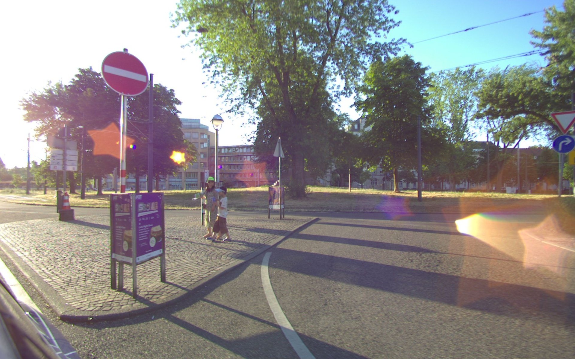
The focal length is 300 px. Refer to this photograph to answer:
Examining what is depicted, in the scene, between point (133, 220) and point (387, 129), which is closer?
point (133, 220)

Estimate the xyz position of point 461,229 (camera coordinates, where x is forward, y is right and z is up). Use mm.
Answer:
(9232, 5508, -1536)

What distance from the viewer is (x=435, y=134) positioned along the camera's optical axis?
2997cm

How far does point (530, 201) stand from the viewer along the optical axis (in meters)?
23.8

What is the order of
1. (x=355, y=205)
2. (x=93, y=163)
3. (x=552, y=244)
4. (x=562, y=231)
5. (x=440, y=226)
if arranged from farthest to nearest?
(x=93, y=163) > (x=355, y=205) > (x=440, y=226) > (x=562, y=231) > (x=552, y=244)

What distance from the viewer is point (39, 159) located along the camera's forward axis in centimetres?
4447

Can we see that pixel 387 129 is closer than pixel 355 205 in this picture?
No

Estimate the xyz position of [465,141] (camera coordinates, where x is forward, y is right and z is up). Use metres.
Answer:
(52.60, 32.18, 6.33)

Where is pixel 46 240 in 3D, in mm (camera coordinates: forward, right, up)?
(7688, -6094, -1564)

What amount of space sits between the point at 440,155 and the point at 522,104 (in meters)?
10.0

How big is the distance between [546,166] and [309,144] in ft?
245

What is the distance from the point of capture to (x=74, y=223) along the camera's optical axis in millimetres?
11160

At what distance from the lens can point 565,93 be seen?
29.9 meters

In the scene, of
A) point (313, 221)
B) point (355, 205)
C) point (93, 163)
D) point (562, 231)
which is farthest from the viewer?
point (93, 163)

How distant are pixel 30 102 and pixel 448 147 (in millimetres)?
51301

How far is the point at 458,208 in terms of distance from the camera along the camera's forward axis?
808 inches

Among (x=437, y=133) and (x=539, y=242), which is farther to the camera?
(x=437, y=133)

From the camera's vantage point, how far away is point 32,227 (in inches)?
408

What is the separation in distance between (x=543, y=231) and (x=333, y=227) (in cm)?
601

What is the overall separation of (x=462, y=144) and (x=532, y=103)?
65.2 feet

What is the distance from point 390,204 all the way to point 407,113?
427 inches

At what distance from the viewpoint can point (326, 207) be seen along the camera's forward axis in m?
20.9

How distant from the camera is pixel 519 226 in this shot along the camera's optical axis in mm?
9697
